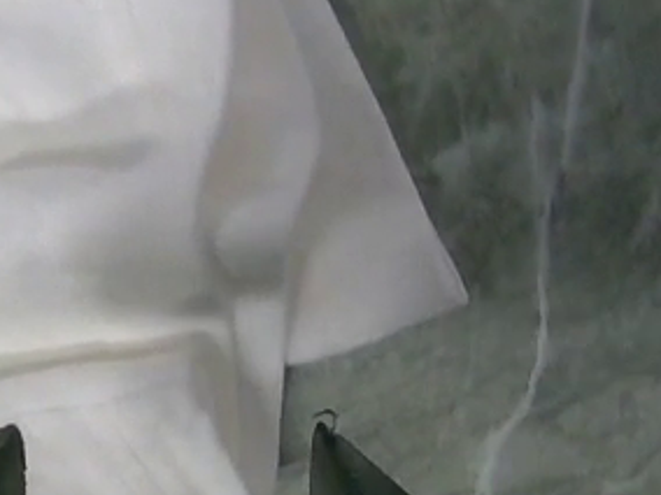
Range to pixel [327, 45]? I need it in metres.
0.156 metres
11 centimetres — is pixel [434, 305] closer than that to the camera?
no
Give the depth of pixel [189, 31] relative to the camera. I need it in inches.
6.2 inches
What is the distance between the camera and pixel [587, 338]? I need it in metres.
0.175 metres
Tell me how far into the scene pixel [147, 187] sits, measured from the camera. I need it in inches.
6.6 inches
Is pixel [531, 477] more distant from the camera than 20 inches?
no
